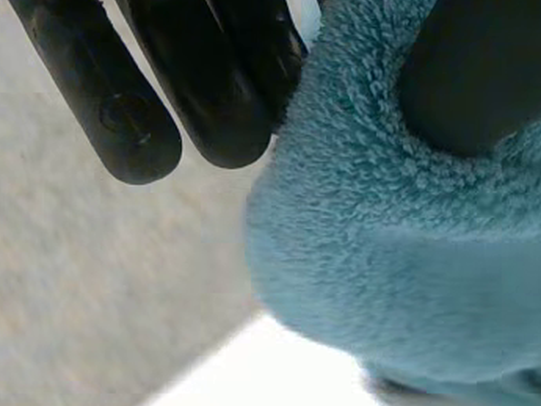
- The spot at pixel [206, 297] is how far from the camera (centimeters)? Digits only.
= 63.1
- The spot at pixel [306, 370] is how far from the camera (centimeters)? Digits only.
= 48.3
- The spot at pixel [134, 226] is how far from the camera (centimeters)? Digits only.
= 60.8
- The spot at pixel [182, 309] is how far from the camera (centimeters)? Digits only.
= 62.5
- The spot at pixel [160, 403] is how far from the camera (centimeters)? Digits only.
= 60.0
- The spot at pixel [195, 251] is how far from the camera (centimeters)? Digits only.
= 62.6
